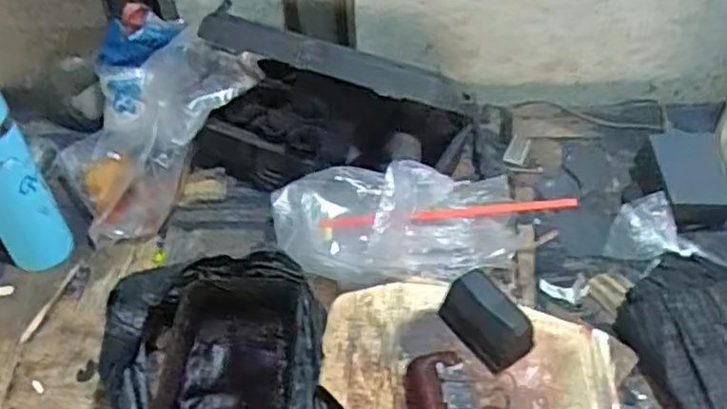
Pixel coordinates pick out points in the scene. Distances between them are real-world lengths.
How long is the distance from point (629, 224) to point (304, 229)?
1.133 feet

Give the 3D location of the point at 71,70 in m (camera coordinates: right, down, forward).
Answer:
(-0.345, -0.158, 0.827)

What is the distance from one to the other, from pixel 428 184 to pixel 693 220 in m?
0.326

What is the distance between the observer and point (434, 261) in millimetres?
643

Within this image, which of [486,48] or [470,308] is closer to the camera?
[470,308]

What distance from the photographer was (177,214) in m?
0.788

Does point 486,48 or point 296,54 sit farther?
point 486,48

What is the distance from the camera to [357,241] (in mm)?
653

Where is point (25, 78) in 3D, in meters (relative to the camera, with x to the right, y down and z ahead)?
(-0.467, -0.174, 0.964)

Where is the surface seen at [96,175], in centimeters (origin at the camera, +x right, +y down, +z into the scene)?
(-29.5, -3.2, 77.1)

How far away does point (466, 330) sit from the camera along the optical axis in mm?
605

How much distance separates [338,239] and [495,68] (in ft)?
1.374

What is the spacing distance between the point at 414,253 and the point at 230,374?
201 mm

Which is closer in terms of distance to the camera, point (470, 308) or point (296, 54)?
point (470, 308)

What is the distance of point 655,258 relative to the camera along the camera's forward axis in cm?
73.0

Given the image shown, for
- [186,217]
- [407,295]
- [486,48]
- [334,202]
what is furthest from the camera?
[486,48]

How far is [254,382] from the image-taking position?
63.1 cm

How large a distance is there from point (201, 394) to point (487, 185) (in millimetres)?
327

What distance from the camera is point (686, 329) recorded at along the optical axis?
0.611m

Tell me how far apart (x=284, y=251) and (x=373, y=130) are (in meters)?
0.162

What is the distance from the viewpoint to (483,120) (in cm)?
87.1

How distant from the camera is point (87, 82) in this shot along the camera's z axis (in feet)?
2.700

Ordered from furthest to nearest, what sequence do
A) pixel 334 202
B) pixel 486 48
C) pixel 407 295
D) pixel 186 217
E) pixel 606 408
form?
pixel 486 48
pixel 186 217
pixel 334 202
pixel 407 295
pixel 606 408
